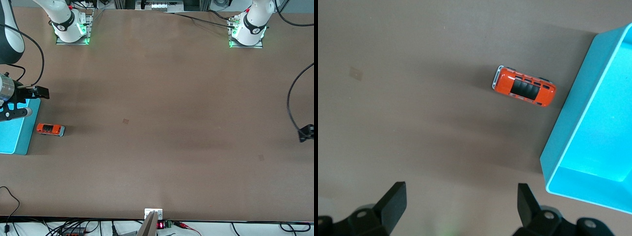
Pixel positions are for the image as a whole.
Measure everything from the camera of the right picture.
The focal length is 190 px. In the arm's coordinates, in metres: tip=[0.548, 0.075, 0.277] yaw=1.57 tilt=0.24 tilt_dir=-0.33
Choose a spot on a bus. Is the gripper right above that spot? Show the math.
Bus: pixel (524, 88)
Spot straight below the gripper: (479, 103)
Gap right in the picture ≈ 0.086 m
Gap up in the picture ≈ 0.045 m
Picture right, in the arm's axes = (cos(yaw), sin(yaw)) = (cos(1.57), sin(1.57)) = (0.001, 1.000)
Picture up, in the arm's axes = (-sin(yaw), cos(yaw)) = (-1.000, 0.001)
Move = gap right × picture right + gap up × picture up = 0.086 × (0.001, 1.000) + 0.045 × (-1.000, 0.001) = (-0.045, 0.086) m
New position = tip + move = (0.548, 0.075) + (-0.045, 0.086) = (0.503, 0.161) m
Distance to move = √((-0.045)² + 0.086²) = 0.097 m
Lined up (within 0.02 m)? 0.097 ≥ 0.02, so no
